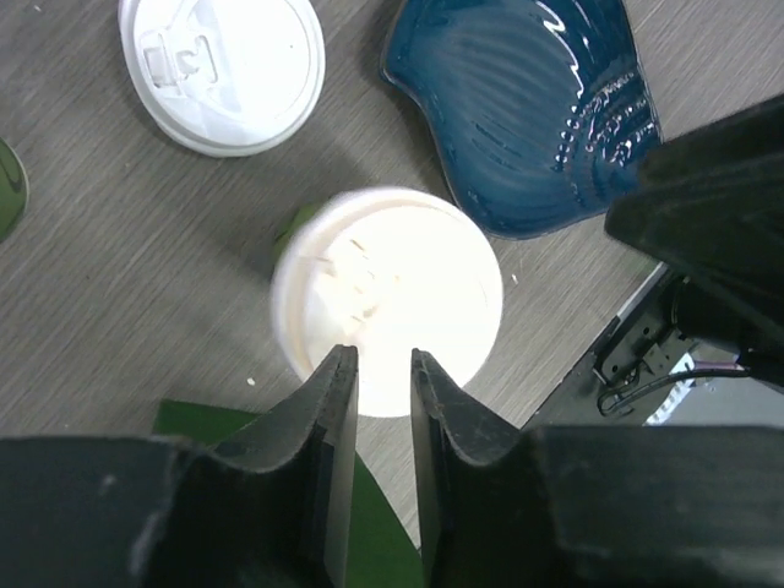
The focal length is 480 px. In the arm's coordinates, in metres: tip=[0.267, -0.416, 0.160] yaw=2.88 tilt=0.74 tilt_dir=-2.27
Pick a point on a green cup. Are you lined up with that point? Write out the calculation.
Green cup: pixel (15, 186)
Spot straight below the gripper: (361, 336)
Error right in the image ≈ -0.117 m
Error up in the image ≈ 0.050 m
Image right, in the arm's axes = (cos(yaw), sin(yaw)) = (cos(2.88), sin(2.88)) = (-0.966, 0.259)
Image up, in the arm's axes = (-sin(yaw), cos(yaw)) = (-0.259, -0.966)
Move = error right × image right + error up × image up = -0.117 × (-0.966, 0.259) + 0.050 × (-0.259, -0.966) = (0.100, -0.079) m
New position = tip + move = (0.267, -0.416) + (0.100, -0.079) = (0.367, -0.495) m
Distance to move = √(0.100² + (-0.079)²) = 0.127 m
Lined up (within 0.02 m)? 0.127 ≥ 0.02, so no
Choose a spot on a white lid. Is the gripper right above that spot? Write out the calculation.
White lid: pixel (227, 72)
Spot straight below the gripper: (361, 336)
Error right in the image ≈ -0.033 m
Error up in the image ≈ 0.101 m
Image right, in the arm's axes = (cos(yaw), sin(yaw)) = (cos(2.88), sin(2.88)) = (-0.966, 0.259)
Image up, in the arm's axes = (-sin(yaw), cos(yaw)) = (-0.259, -0.966)
Move = error right × image right + error up × image up = -0.033 × (-0.966, 0.259) + 0.101 × (-0.259, -0.966) = (0.006, -0.106) m
New position = tip + move = (0.267, -0.416) + (0.006, -0.106) = (0.273, -0.522) m
Distance to move = √(0.006² + (-0.106)²) = 0.106 m
Lined up (within 0.02 m)? 0.106 ≥ 0.02, so no
